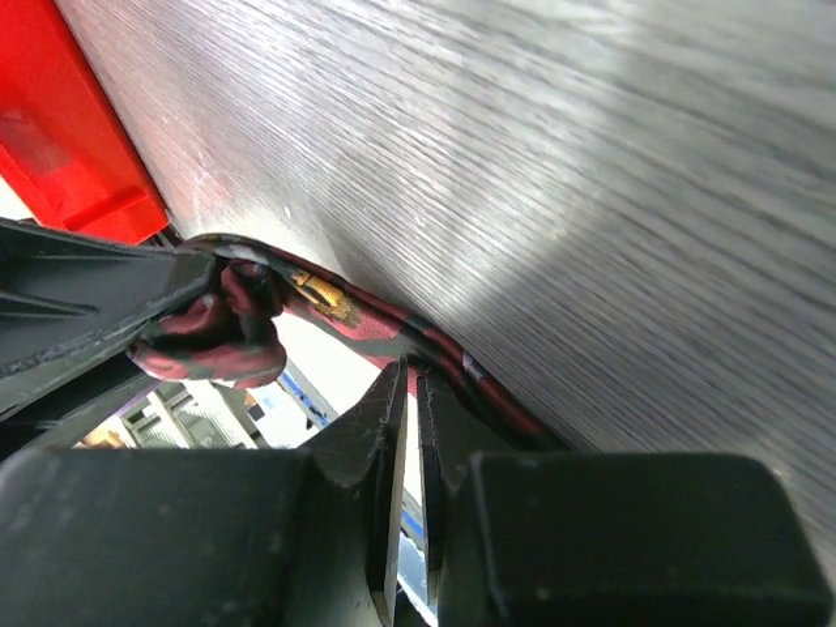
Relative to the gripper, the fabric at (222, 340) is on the left.
